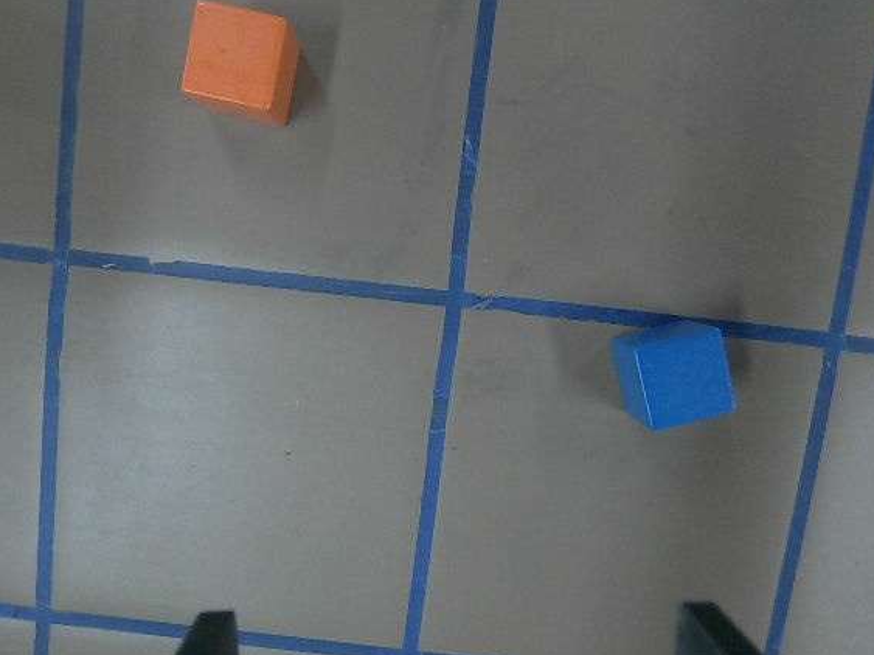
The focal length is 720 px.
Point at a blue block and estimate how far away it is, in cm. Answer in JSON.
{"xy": [672, 370], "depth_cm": 39.6}
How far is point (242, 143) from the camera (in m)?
0.433
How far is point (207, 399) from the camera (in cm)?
45.4
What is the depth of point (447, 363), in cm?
44.9
